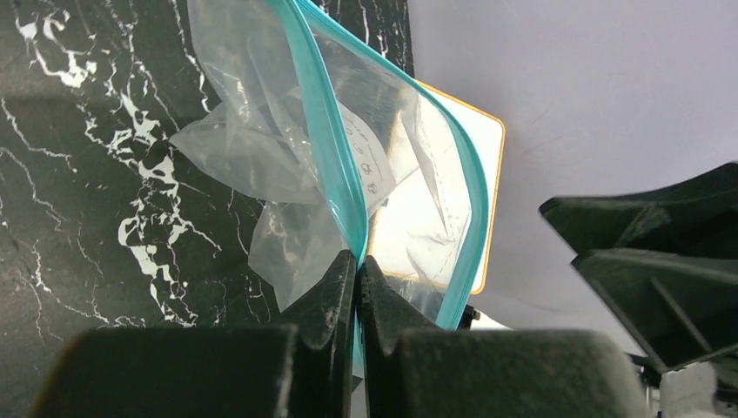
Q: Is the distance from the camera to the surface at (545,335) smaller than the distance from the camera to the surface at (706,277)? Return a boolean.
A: true
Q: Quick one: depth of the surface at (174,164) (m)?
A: The z-distance from the camera to the surface at (174,164) is 0.300 m.
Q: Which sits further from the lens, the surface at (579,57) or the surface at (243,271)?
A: Given the surface at (243,271) and the surface at (579,57), the farther one from the lens is the surface at (579,57).
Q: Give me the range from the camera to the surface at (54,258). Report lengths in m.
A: The distance from the camera to the surface at (54,258) is 0.236 m.
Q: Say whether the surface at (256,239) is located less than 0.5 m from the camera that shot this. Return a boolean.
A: true
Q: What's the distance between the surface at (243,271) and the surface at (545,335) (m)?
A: The 3D distance between the surface at (243,271) and the surface at (545,335) comes to 0.363 m.
